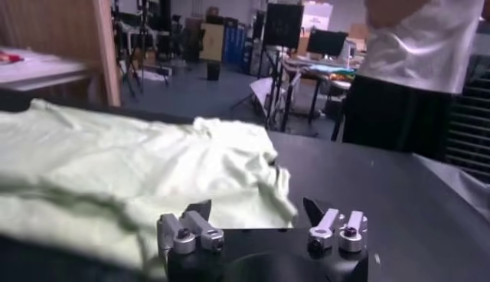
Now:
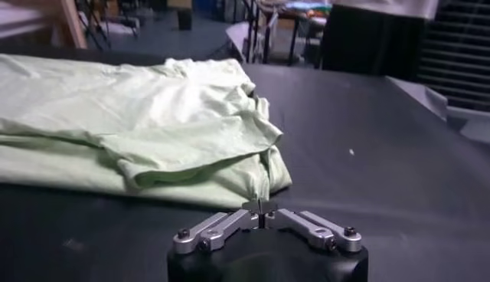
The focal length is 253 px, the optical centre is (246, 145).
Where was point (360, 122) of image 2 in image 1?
[386, 214]
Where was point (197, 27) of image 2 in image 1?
[224, 78]
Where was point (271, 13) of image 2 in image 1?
[294, 73]
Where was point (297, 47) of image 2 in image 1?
[318, 103]
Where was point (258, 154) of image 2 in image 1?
hidden
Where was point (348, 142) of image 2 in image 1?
[374, 243]
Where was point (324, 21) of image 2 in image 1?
[346, 85]
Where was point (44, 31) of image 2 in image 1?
[83, 80]
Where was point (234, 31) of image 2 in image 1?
[258, 85]
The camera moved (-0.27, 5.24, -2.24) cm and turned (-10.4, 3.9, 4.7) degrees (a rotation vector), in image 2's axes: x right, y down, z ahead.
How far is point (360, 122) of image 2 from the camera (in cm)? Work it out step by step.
Match in image 1: (386, 214)
Lens distortion: small
Without the rotation = (386, 214) rotated by (10.4, -3.9, -4.7) degrees = (364, 155)
Disparity in y = 155 - 122 = 33 px
Pixels from centre = 155 - 145 = 10 px
Depth = (focal length · move down - pixels from centre · move ahead) / disparity = (253 · 5.24 - 10 · (-2.24)) / 33 = (1325.72 - (-22.4)) / 33 = 1348.12 / 33 = 40.9 cm
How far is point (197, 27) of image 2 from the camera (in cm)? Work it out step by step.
Match in image 1: (224, 78)
Lens distortion: small
Without the rotation = (224, 78) rotated by (10.4, -3.9, -4.7) degrees = (197, 28)
Disparity in y = 28 - 27 = 1 px, too small to triangulate
Depth by eye ≈ 517.7 cm
